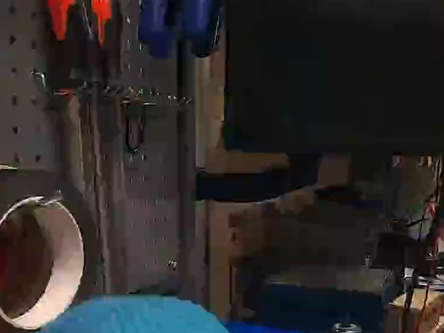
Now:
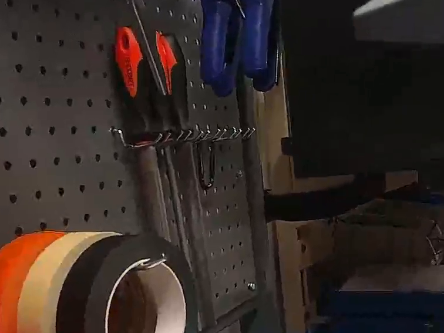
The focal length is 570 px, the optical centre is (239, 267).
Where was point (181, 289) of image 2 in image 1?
[81, 241]
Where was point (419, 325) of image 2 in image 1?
[338, 316]
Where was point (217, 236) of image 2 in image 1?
[141, 206]
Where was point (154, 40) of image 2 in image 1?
out of view
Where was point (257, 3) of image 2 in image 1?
out of view
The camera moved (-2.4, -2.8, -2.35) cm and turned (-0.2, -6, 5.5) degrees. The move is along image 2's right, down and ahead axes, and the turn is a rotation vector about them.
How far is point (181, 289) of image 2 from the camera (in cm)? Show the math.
Same point in image 1: (81, 241)
Lens distortion: small
Without the rotation = (81, 241) rotated by (0.2, 6, -5.5) degrees = (142, 252)
Disparity in x = 142 - 181 = -39 px
Pixels from centre = 142 - 239 = -97 px
Depth = (focal length · move right - pixels from centre · move ahead) / disparity = (570 · (-2.4) - (-97) · (-2.35)) / (-39) = (-1368 - 227.95) / (-39) = -1595.95 / (-39) = 40.9 cm
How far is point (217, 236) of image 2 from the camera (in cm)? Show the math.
Same point in image 1: (141, 206)
Lens distortion: small
Without the rotation = (141, 206) rotated by (0.2, 6, -5.5) degrees = (196, 211)
Disparity in y = 211 - 236 = -25 px
Pixels from centre = 211 - 267 = -56 px
Depth = (focal length · move down - pixels from centre · move ahead) / disparity = (570 · (-2.8) - (-56) · (-2.35)) / (-25) = (-1596 - 131.6) / (-25) = -1727.6 / (-25) = 69.1 cm
